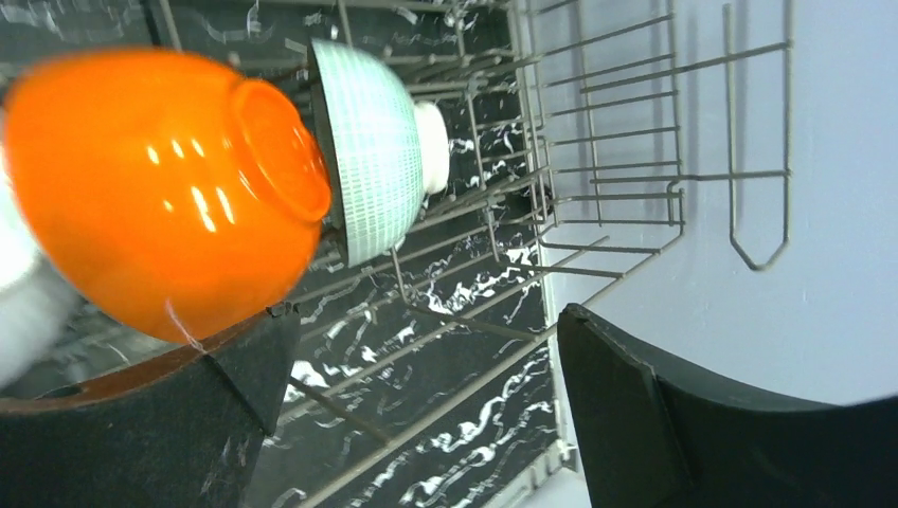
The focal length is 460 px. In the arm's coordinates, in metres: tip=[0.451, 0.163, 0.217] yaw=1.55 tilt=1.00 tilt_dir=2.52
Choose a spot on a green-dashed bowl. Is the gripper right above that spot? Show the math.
Green-dashed bowl: pixel (363, 106)
Spot straight below the gripper: (227, 262)
Error right in the picture: about 0.015 m
Error up in the picture: about 0.077 m
Picture right, in the arm's axes = (cos(yaw), sin(yaw)) = (cos(1.55), sin(1.55)) = (0.021, 1.000)
Picture up, in the arm's axes = (-sin(yaw), cos(yaw)) = (-1.000, 0.021)
Move = error right * picture right + error up * picture up = 0.015 * (0.021, 1.000) + 0.077 * (-1.000, 0.021) = (-0.077, 0.017) m
Target = tip + move = (0.451, 0.163) + (-0.077, 0.017) = (0.374, 0.180) m
Length of the move = sqrt((-0.077)^2 + 0.017^2) = 0.079 m
Lined up (within 0.02 m)? 0.079 >= 0.02, so no
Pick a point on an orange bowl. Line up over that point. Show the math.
Orange bowl: pixel (169, 175)
Spot straight below the gripper: (227, 262)
Error right in the picture: about -0.061 m
Error up in the picture: about 0.044 m
Picture right, in the arm's axes = (cos(yaw), sin(yaw)) = (cos(1.55), sin(1.55)) = (0.021, 1.000)
Picture up, in the arm's axes = (-sin(yaw), cos(yaw)) = (-1.000, 0.021)
Move = error right * picture right + error up * picture up = -0.061 * (0.021, 1.000) + 0.044 * (-1.000, 0.021) = (-0.045, -0.060) m
Target = tip + move = (0.451, 0.163) + (-0.045, -0.060) = (0.406, 0.103) m
Length of the move = sqrt((-0.045)^2 + (-0.060)^2) = 0.075 m
Lined up before moving (within 0.02 m)? 0.075 >= 0.02, so no
